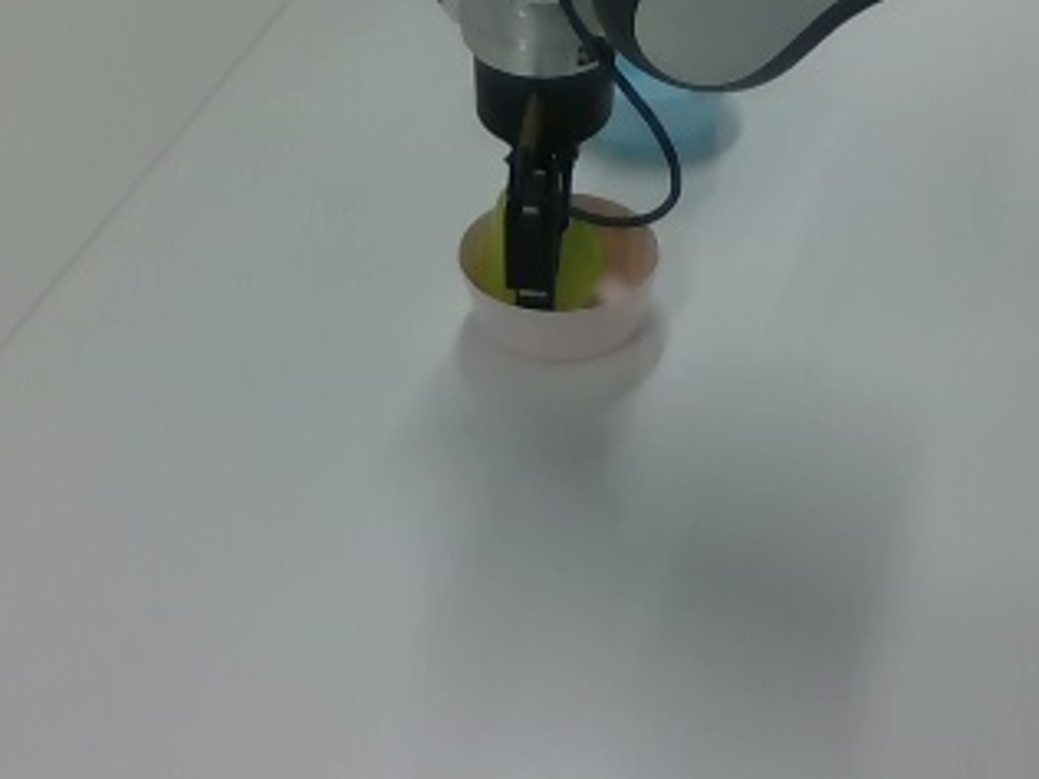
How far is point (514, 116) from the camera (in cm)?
103.9
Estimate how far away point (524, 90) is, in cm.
102.7
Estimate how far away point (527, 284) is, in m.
1.079
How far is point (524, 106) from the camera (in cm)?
103.3
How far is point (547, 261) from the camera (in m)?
1.063
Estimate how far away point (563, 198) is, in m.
1.084
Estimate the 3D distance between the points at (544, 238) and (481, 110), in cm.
7.5
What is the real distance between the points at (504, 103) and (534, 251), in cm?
8.1
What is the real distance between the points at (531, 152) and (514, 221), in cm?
3.8
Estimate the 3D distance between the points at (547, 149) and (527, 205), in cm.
3.1
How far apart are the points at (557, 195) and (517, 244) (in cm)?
4.4
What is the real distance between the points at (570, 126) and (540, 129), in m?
0.016
